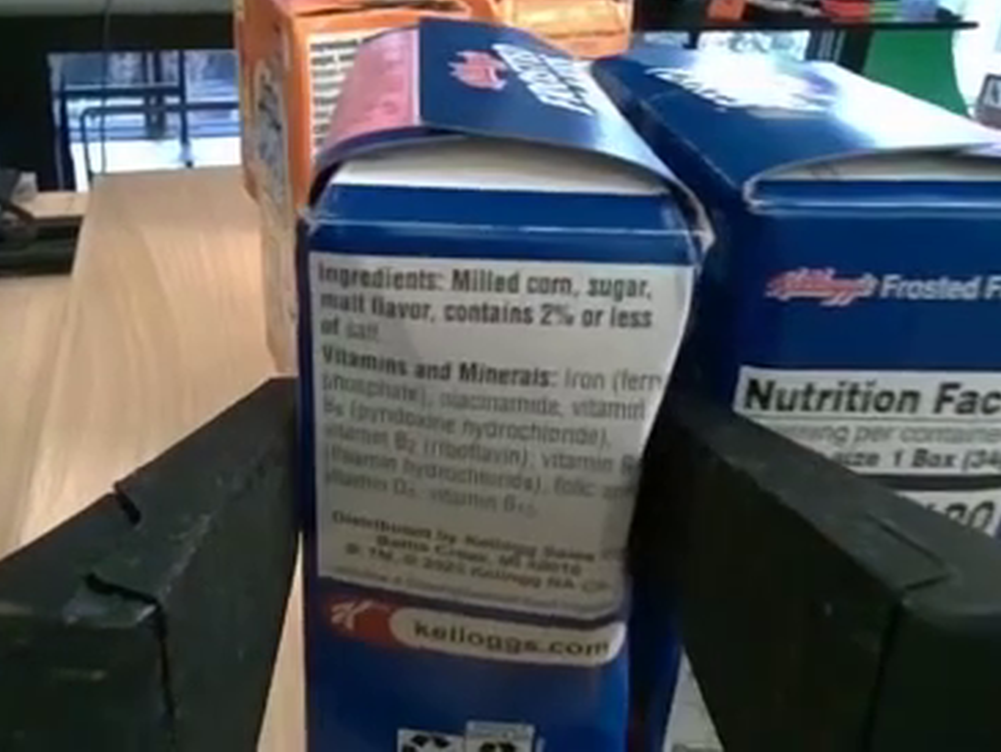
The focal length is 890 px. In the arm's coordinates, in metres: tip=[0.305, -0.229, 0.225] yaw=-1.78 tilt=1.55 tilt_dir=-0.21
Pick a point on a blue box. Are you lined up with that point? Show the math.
Blue box: pixel (500, 240)
Spot straight below the gripper: (480, 409)
Gap right in the picture ≈ -0.003 m
Gap up in the picture ≈ -0.019 m, after correcting for the viewing angle (in raw pixels, the point is above the landing spot)
Picture right, in the arm's axes = (cos(yaw), sin(yaw)) = (cos(-1.78), sin(-1.78)) = (-0.208, -0.978)
Picture up, in the arm's axes = (-sin(yaw), cos(yaw)) = (0.978, -0.208)
Move = gap right × picture right + gap up × picture up = -0.003 × (-0.208, -0.978) + (-0.019) × (0.978, -0.208) = (-0.018, 0.007) m
Target = tip + move = (0.305, -0.229) + (-0.018, 0.007) = (0.287, -0.222) m
Length of the move = √((-0.018)² + 0.007²) = 0.019 m
Lined up (within 0.02 m)? 0.019 < 0.02, so yes
